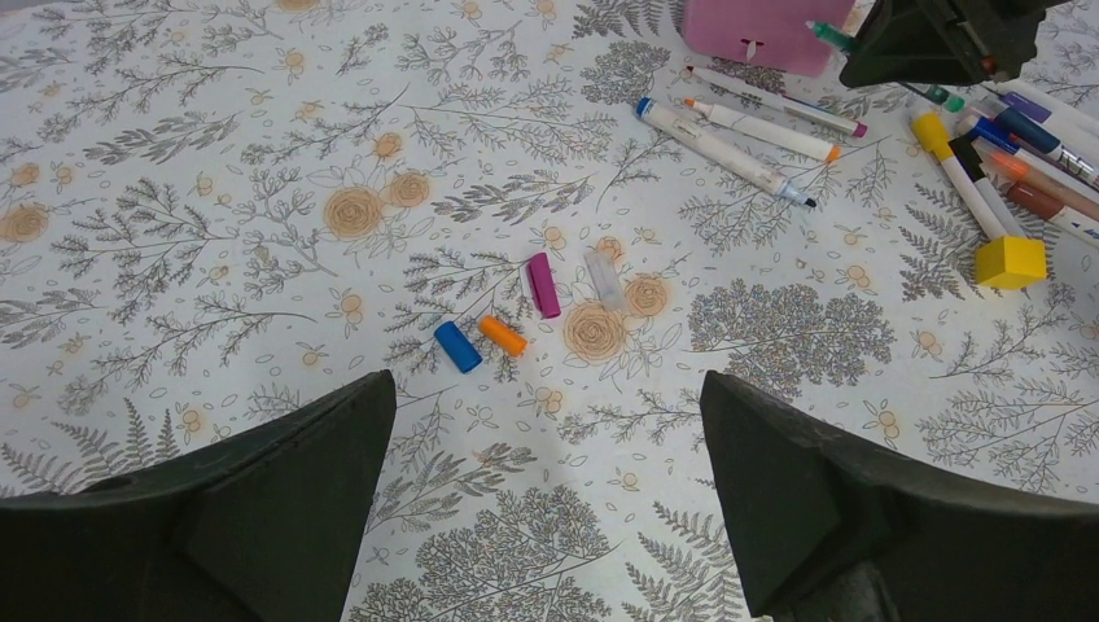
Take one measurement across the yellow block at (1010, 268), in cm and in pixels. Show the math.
Actual span ~ 3.2 cm
Edges: (1010, 237), (1010, 288)
Apparent span = 288 - 237 = 51 px
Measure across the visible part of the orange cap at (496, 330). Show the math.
Actual span ~ 3.2 cm
Edges: (482, 319), (523, 351)
Apparent span = sqrt((523 - 482)**2 + (351 - 319)**2) = 52 px
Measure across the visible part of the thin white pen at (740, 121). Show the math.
Actual span ~ 11.3 cm
Edges: (685, 103), (839, 156)
Apparent span = sqrt((839 - 685)**2 + (156 - 103)**2) = 163 px
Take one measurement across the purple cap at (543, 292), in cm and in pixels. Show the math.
Actual span ~ 4.2 cm
Edges: (534, 255), (550, 318)
Apparent span = sqrt((550 - 534)**2 + (318 - 255)**2) = 65 px
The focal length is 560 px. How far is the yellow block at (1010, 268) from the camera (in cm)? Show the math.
Distance from the camera = focal length * actual span / apparent span = 560 * 3.2 / 51 = 35.1 cm
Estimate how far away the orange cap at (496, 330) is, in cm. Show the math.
Distance from the camera = focal length * actual span / apparent span = 560 * 3.2 / 52 = 34.5 cm
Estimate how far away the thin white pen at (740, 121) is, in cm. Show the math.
Distance from the camera = focal length * actual span / apparent span = 560 * 11.3 / 163 = 38.8 cm
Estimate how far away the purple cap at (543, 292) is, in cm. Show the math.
Distance from the camera = focal length * actual span / apparent span = 560 * 4.2 / 65 = 36.2 cm
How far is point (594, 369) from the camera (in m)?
0.35
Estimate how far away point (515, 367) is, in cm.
34.7
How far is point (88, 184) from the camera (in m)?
0.38
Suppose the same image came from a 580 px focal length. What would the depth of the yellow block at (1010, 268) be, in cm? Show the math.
Distance from the camera = focal length * actual span / apparent span = 580 * 3.2 / 51 = 36.4 cm
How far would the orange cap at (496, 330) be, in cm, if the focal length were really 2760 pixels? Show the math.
Distance from the camera = focal length * actual span / apparent span = 2760 * 3.2 / 52 = 169.8 cm
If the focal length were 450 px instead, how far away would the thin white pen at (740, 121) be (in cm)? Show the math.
Distance from the camera = focal length * actual span / apparent span = 450 * 11.3 / 163 = 31.2 cm
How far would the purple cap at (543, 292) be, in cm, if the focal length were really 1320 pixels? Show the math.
Distance from the camera = focal length * actual span / apparent span = 1320 * 4.2 / 65 = 85.3 cm
